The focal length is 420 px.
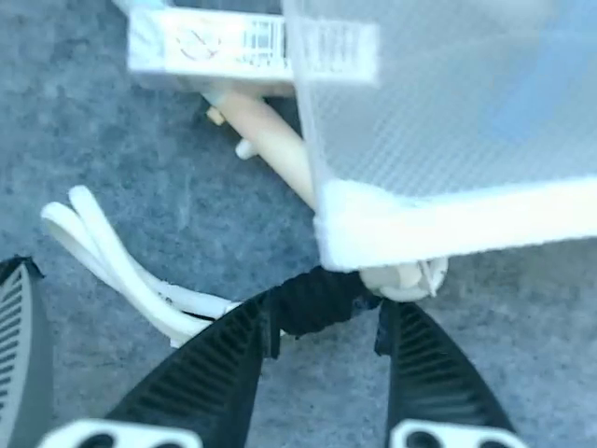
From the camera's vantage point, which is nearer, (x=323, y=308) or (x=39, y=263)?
(x=323, y=308)

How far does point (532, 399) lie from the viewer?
133mm

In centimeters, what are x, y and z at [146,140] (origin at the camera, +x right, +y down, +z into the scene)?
(-5.1, -2.6, 13.2)

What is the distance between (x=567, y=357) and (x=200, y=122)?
0.436 ft

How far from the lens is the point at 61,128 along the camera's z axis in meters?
0.136

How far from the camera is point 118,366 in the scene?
0.156 metres

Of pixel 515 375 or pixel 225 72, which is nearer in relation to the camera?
pixel 225 72

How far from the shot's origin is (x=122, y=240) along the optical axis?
0.469 feet

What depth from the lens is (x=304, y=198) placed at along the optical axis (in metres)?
0.125

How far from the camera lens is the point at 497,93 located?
0.366 ft

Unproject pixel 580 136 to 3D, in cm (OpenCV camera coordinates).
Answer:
(7.1, -2.3, 11.1)

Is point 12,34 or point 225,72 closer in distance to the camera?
point 225,72

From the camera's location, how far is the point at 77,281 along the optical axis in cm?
15.0

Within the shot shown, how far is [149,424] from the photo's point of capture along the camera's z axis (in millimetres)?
78

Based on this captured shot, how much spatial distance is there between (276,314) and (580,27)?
10.8cm

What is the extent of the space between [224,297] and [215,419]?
0.062 metres

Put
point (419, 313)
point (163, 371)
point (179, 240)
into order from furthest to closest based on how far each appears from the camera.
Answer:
point (179, 240)
point (419, 313)
point (163, 371)

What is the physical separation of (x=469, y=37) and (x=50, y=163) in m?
0.134

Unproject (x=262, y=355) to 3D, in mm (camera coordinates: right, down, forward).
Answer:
(-13, 36, 115)

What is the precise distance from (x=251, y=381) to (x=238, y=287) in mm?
42

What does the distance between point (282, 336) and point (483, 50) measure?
105 millimetres

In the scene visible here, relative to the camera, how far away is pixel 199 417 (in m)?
0.082

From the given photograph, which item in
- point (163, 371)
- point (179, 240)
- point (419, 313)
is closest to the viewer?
point (163, 371)
